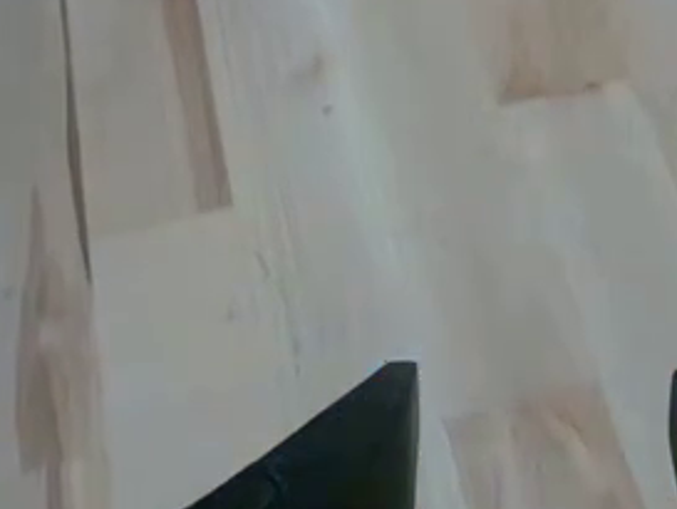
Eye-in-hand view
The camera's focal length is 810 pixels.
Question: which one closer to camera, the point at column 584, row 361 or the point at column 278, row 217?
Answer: The point at column 584, row 361.

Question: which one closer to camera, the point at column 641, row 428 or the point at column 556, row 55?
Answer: The point at column 641, row 428.

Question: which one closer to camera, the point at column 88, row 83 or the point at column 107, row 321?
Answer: The point at column 107, row 321.

